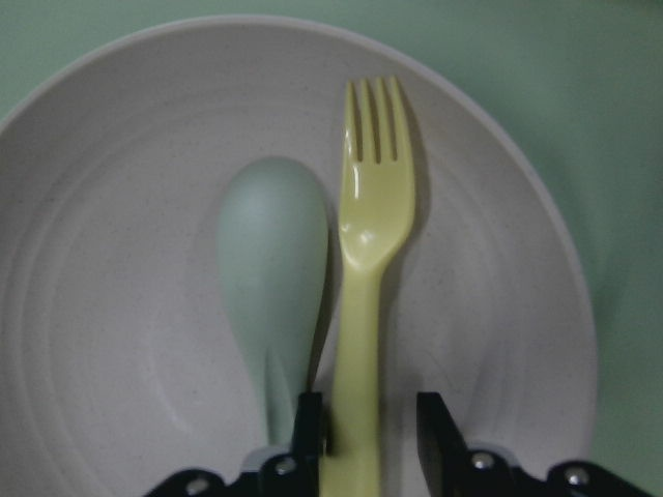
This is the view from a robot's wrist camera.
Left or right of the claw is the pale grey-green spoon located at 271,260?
Left
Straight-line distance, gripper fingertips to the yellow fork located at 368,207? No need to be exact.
7 cm
